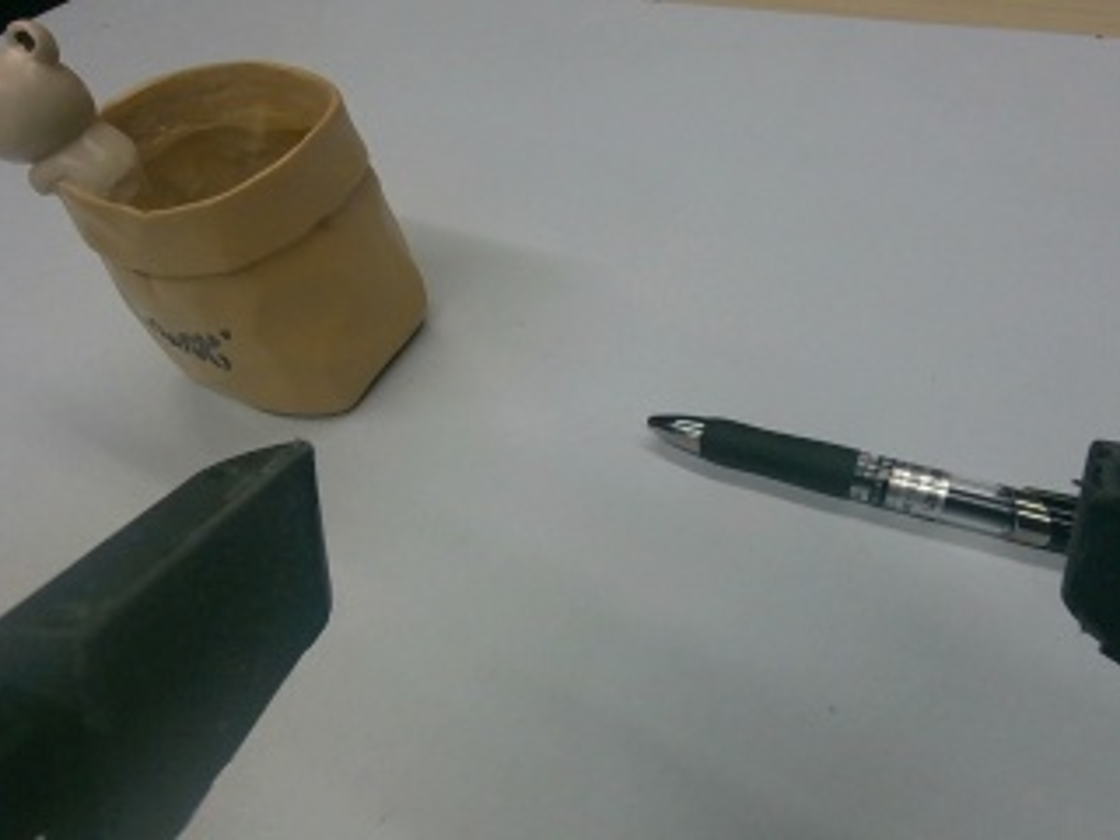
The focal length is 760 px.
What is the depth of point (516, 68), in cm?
35.6
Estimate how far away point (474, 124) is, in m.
0.328
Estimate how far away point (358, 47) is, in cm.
39.9
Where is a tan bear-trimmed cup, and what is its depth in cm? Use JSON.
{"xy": [253, 253], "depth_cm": 18.0}
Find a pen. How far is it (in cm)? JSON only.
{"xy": [1023, 516], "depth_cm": 16.6}
